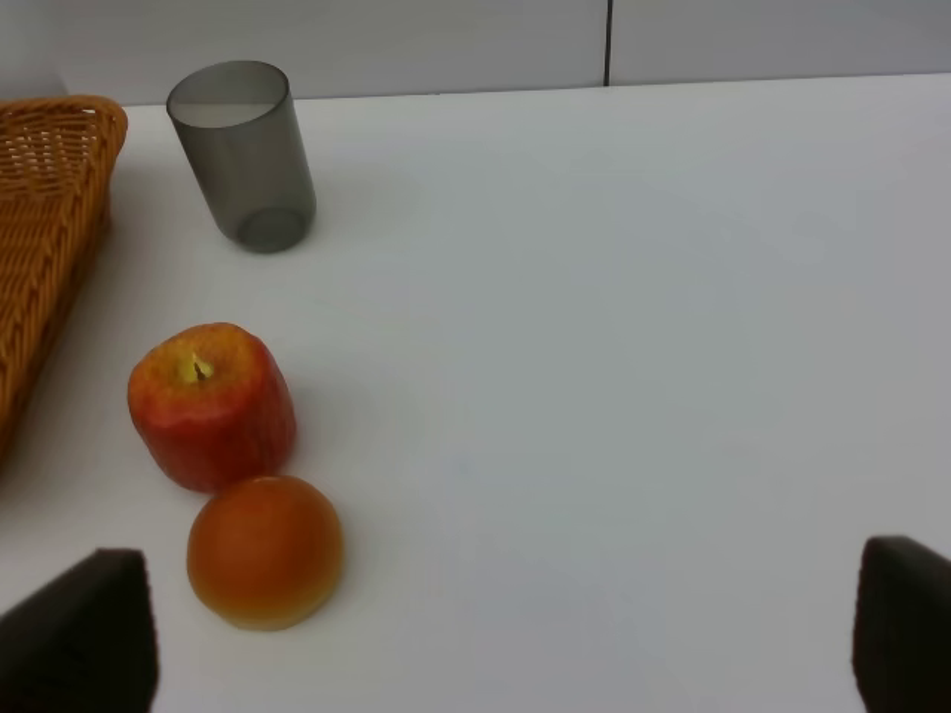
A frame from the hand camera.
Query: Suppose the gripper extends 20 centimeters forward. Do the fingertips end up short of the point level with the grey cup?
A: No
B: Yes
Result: B
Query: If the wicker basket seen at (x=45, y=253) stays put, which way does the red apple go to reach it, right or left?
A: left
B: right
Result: A
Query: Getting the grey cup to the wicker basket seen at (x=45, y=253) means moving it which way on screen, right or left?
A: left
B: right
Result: A
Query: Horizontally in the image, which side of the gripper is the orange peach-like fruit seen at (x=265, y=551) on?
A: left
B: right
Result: A
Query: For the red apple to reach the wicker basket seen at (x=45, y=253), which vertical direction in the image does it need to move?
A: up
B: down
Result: A
